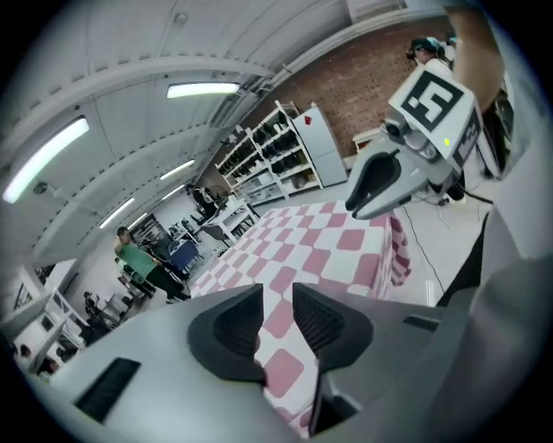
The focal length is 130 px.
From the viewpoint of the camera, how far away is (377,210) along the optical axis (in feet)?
0.437

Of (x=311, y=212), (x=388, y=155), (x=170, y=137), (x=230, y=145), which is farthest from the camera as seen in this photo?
(x=230, y=145)

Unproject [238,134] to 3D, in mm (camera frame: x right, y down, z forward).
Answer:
(-1031, -2357, 3095)

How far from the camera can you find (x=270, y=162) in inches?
119.06

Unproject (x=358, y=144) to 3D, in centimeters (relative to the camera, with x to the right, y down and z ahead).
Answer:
(144.4, -134.9, 189.5)

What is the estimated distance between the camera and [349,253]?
0.310 metres

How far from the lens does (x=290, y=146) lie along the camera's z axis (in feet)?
8.272

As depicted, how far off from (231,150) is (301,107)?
8.416 feet

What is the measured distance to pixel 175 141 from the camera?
2.324m

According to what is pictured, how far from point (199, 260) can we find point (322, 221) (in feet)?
11.788

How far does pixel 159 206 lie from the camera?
4.177 meters

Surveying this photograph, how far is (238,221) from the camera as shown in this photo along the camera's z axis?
2.060 metres

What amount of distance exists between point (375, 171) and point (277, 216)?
626 mm

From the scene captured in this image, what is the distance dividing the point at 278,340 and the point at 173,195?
6.208 metres

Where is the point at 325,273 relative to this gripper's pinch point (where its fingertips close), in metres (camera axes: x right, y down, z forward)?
(0.115, 0.081, 0.194)

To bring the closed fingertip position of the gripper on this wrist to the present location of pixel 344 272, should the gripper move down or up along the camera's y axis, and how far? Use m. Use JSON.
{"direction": "down", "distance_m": 0.070}

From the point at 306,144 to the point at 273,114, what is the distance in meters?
0.908

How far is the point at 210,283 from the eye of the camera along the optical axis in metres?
0.529

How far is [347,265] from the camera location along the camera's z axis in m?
0.285

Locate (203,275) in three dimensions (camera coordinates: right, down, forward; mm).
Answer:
(-401, 301, 628)

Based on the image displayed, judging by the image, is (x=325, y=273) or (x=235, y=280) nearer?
(x=325, y=273)

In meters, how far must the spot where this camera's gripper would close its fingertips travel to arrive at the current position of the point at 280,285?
0.269

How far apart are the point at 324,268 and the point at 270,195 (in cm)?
359.6

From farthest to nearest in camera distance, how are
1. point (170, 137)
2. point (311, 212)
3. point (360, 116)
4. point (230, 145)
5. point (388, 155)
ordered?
1. point (230, 145)
2. point (170, 137)
3. point (360, 116)
4. point (311, 212)
5. point (388, 155)

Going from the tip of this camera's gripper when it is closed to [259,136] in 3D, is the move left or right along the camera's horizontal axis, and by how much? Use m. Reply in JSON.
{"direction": "left", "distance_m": 0.399}

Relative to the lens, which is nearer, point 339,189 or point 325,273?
point 325,273

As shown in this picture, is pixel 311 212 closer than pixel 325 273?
No
